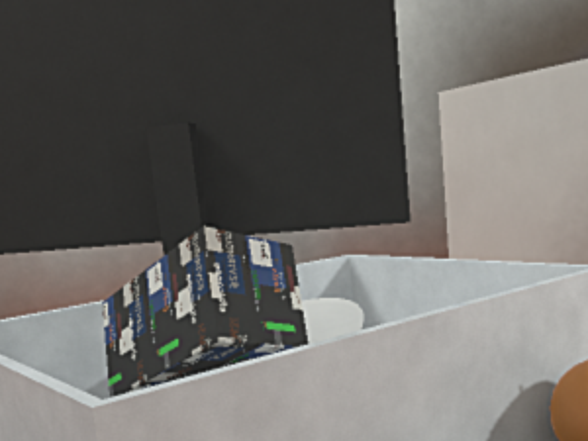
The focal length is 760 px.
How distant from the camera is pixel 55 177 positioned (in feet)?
3.387

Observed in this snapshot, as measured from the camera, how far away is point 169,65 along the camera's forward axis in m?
0.982

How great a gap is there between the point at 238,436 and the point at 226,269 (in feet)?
0.329

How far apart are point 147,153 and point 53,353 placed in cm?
43.4

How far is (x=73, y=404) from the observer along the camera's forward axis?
0.342m

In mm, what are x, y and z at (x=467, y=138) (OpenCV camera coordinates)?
(297, -140, 1319)

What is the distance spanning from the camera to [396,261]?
28.79 inches

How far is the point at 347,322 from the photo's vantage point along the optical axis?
20.67 inches

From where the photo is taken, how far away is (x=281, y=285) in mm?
450

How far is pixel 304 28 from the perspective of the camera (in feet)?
3.077

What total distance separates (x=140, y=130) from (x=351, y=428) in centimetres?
67.1

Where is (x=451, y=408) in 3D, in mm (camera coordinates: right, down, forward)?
(97, 115, 456)

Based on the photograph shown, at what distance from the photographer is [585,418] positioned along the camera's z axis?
454 millimetres

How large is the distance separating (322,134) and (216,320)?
22.20 inches

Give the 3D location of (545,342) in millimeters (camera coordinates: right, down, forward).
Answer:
(174, 83, 511)

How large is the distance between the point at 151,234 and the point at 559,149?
598 millimetres

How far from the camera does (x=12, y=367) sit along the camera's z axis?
41.9 cm
